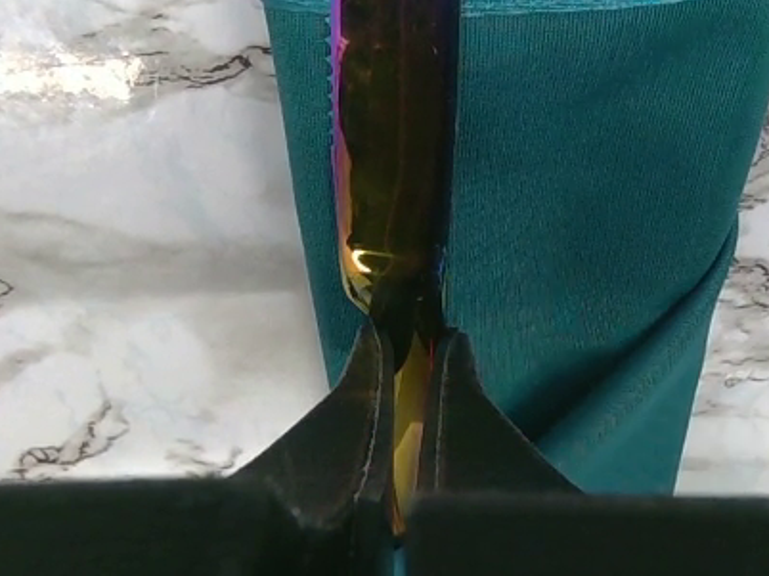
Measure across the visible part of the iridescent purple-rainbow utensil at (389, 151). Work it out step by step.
Physical size: about 1.8 cm
Edge pixels: (334, 150), (451, 153)
Size in pixels = sqrt((451 - 334)^2 + (153 - 150)^2) = 117 px
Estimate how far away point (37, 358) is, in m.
0.156
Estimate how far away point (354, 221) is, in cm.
12.0
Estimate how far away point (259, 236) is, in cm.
15.1
